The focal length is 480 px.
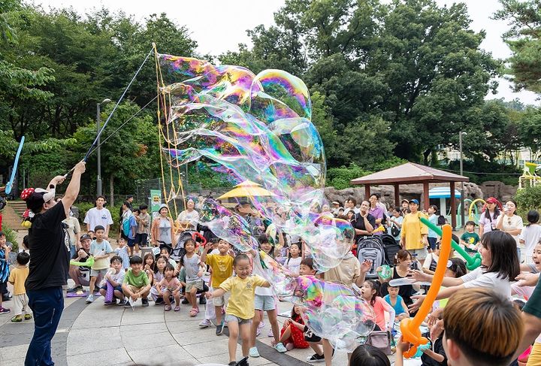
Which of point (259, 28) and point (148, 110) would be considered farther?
point (259, 28)

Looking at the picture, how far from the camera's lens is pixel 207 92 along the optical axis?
7.23 m

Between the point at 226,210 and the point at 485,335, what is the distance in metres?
5.45

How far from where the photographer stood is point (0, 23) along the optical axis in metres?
9.62

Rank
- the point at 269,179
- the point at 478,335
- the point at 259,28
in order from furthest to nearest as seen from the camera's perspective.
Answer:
1. the point at 259,28
2. the point at 269,179
3. the point at 478,335

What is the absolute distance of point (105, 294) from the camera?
835 cm

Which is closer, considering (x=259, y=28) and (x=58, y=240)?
(x=58, y=240)

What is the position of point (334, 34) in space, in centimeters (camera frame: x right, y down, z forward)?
(554, -1282, 4150)

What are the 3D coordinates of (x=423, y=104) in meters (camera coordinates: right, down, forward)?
(12.59, -6.50, 39.66)

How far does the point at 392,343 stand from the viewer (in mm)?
5781

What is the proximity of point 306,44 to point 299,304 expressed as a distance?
3943 centimetres

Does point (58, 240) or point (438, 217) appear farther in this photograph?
point (438, 217)

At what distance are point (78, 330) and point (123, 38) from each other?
33159 millimetres

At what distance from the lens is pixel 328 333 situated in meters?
4.76

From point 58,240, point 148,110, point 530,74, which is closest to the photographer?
point 58,240

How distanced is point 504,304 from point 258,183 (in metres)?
4.82

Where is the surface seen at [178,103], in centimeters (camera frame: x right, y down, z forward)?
(-142, -123, 741)

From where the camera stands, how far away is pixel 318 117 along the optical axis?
33812 mm

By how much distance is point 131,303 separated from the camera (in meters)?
8.14

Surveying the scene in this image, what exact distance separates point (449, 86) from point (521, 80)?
50.4 ft

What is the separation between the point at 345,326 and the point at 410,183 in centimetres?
1727

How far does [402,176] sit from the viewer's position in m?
19.7

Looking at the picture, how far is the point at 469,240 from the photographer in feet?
32.6
